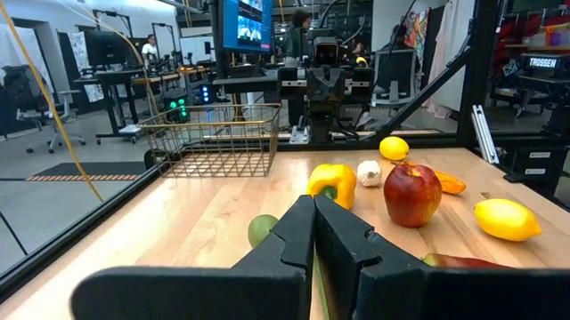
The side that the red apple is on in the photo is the right.
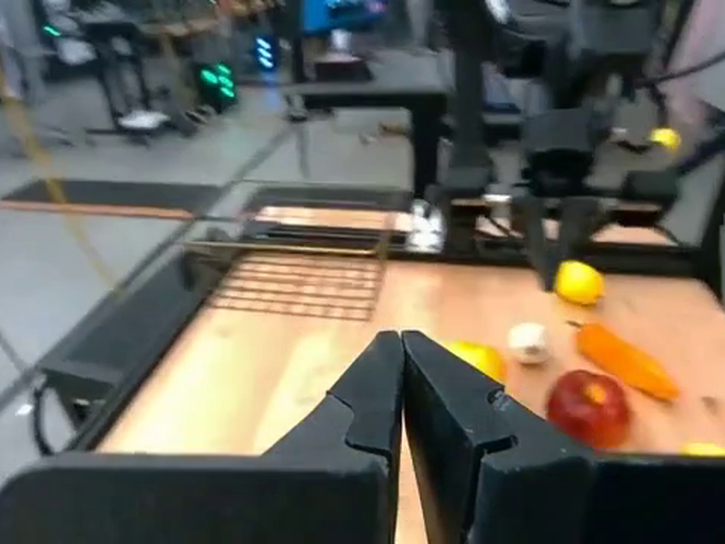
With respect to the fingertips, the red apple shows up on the right side of the frame.
